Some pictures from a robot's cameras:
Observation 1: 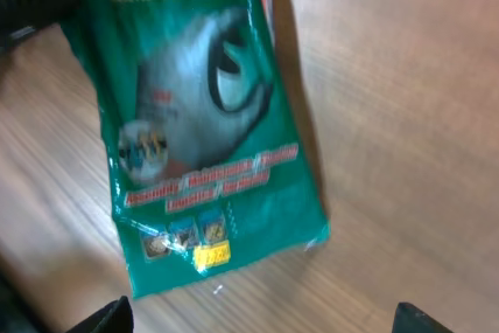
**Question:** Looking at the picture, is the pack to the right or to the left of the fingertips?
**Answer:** left

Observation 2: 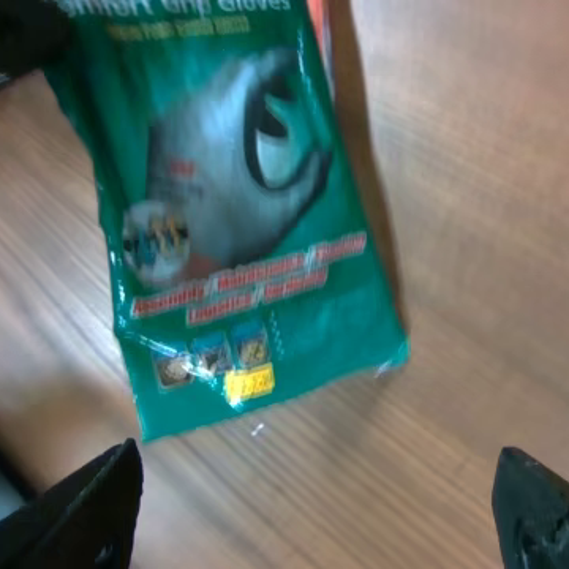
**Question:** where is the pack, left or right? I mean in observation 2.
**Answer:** left

